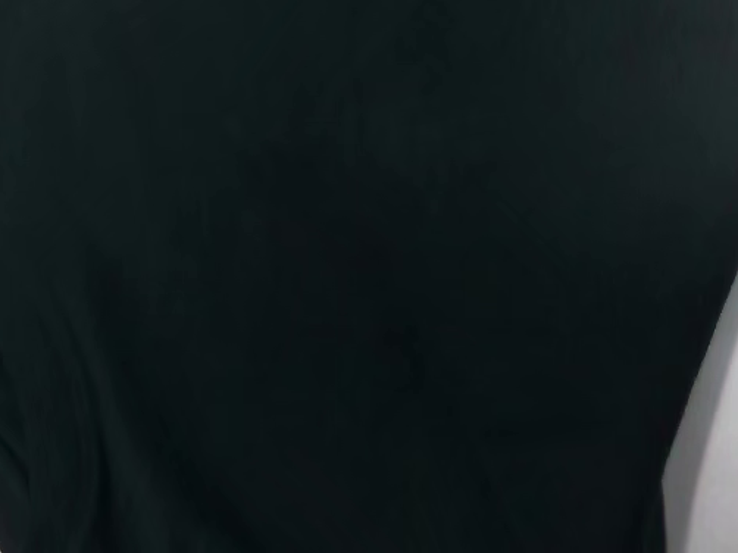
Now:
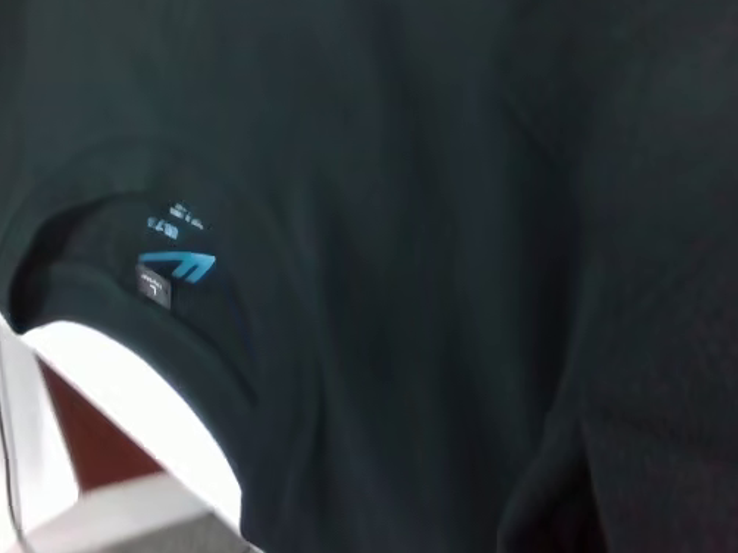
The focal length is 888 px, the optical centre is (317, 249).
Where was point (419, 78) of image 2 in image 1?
[245, 471]
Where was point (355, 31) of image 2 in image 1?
[176, 422]
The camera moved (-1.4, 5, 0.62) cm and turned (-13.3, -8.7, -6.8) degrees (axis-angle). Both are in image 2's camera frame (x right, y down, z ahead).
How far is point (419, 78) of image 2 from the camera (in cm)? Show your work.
Same point in image 1: (245, 471)
Lens distortion: small
Without the rotation = (245, 471) rotated by (13.3, 8.7, 6.8) degrees = (368, 258)
Shift in y = 258 - 78 = 180 px
Pixels from centre = 258 - 249 = 9 px
Depth = (focal length * move down - pixels from centre * move ahead) / shift = (888 * 5 - 9 * 0.62) / 180 = (4440 - 5.58) / 180 = 4434.42 / 180 = 24.6 cm
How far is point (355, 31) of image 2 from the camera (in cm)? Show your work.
Same point in image 1: (176, 422)
Lens distortion: small
Without the rotation = (176, 422) rotated by (13.3, 8.7, 6.8) degrees = (307, 203)
Shift in y = 203 - 31 = 172 px
Pixels from centre = 203 - 249 = -46 px
Depth = (focal length * move down - pixels from centre * move ahead) / shift = (888 * 5 - (-46) * 0.62) / 172 = (4440 - (-28.52)) / 172 = 4468.52 / 172 = 26.0 cm
